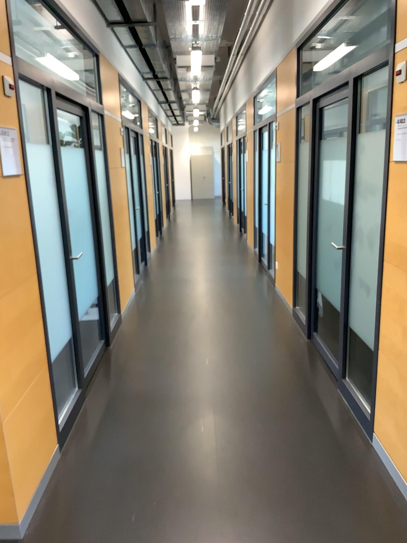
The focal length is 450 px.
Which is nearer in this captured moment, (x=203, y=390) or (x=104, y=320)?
(x=203, y=390)

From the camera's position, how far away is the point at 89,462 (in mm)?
2520

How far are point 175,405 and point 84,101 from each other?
7.62ft

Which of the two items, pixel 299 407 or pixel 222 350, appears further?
pixel 222 350

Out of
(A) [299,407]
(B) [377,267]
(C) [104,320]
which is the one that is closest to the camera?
(B) [377,267]

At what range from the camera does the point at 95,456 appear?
2576mm

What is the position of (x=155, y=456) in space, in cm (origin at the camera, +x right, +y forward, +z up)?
(-27, 256, -107)

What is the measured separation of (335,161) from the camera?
3.21 m

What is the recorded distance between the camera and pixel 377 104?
2.33 m

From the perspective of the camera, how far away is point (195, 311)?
194 inches

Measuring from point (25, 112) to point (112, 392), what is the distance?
1.94 meters

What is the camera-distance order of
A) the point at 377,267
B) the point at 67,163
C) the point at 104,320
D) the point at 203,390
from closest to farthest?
1. the point at 377,267
2. the point at 203,390
3. the point at 67,163
4. the point at 104,320

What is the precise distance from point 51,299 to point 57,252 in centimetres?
32

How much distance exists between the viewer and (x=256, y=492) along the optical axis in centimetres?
225

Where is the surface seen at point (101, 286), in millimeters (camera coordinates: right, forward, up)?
(-979, 4414, -202)

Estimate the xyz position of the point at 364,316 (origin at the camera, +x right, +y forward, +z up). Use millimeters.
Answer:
(927, 2602, -289)

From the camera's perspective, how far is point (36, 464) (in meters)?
2.24

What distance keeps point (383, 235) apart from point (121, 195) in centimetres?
306

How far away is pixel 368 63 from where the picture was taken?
238 centimetres

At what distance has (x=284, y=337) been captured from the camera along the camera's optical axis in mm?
4211

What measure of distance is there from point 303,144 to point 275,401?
2.19 meters

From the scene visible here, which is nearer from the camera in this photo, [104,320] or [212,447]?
[212,447]

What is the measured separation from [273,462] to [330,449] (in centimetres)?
36
